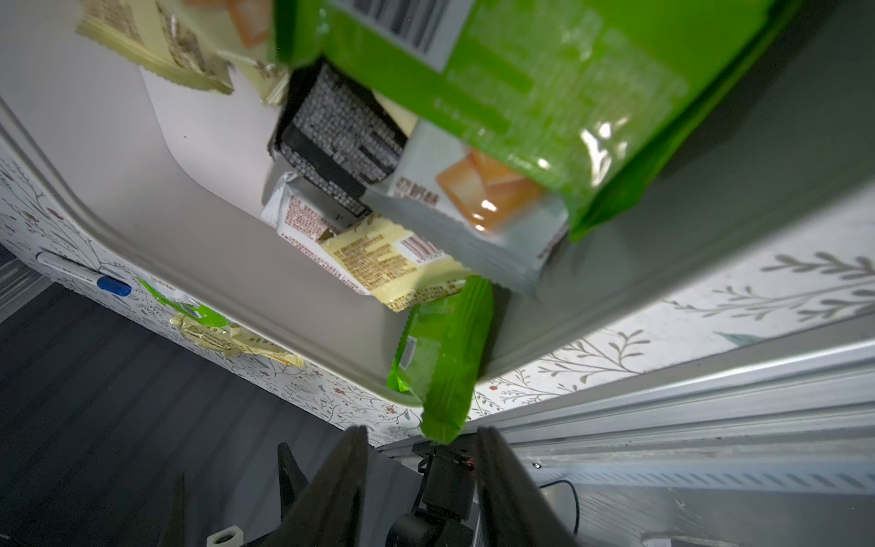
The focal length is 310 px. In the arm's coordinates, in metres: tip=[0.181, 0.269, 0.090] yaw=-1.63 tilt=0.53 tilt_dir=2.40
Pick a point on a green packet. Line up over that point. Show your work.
Green packet: at (435, 367)
Where the gripper would land: (439, 401)
Error right in the image ≈ -0.004 m
Error up in the image ≈ 0.004 m
Image right, in the arm's axes = (cos(yaw), sin(yaw)) = (cos(-1.63), sin(-1.63)) = (-0.059, -0.998)
Image up, in the arm's axes = (-sin(yaw), cos(yaw)) = (0.998, -0.059)
Move = error right · image right + error up · image up = -0.004 · (-0.059, -0.998) + 0.004 · (0.998, -0.059) = (0.004, 0.004) m
New position = tip + move = (0.181, 0.269) + (0.004, 0.004) = (0.185, 0.273) m
Length of the move = √(0.004² + 0.004²) = 0.006 m
Already lined up (within 0.02 m)? 0.006 < 0.02, so yes
